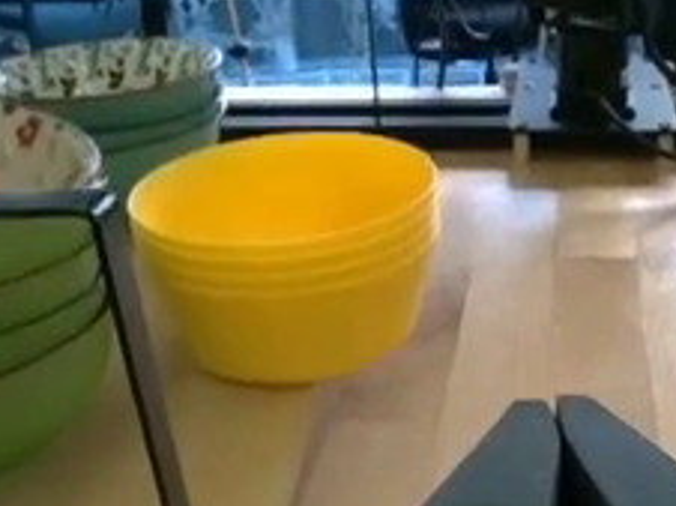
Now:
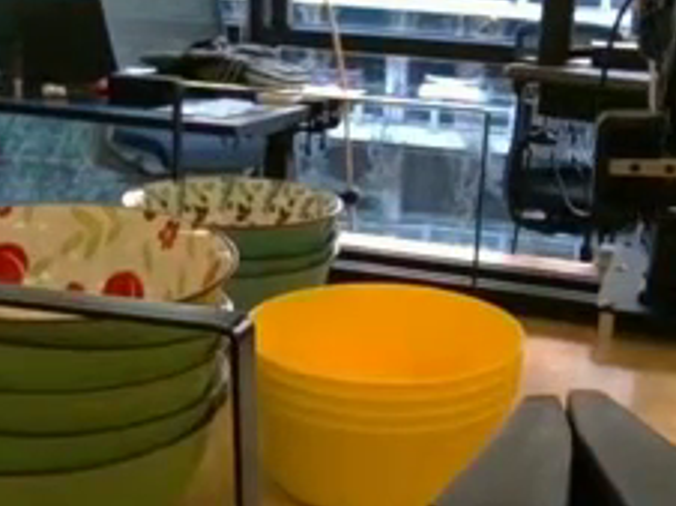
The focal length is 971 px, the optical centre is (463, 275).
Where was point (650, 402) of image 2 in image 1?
[575, 219]
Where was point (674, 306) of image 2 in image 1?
[588, 118]
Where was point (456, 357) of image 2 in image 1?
[367, 203]
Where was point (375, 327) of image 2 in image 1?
[276, 184]
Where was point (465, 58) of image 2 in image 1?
out of view
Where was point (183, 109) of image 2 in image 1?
out of view
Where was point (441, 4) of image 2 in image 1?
out of view
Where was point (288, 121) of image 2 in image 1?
out of view
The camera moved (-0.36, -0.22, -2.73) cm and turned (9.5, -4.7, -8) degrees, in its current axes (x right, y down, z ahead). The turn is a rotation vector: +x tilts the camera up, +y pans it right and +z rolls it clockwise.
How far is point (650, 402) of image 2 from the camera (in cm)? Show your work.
In image 1: (575, 219)
Lens distortion: small
Corrected for the turn = (575, 219) rotated by (-9.5, 4.7, 8) degrees = (653, 403)
Parallax in x = 653 - 650 = 3 px, too small to triangulate
Depth ≈ 62.7 cm
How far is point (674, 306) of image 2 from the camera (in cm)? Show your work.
In image 1: (588, 118)
Lens distortion: small
Corrected for the turn = (588, 118) rotated by (-9.5, 4.7, 8) degrees = (678, 303)
Parallax in x = 678 - 674 = 4 px, too small to triangulate
Depth ≈ 74.8 cm
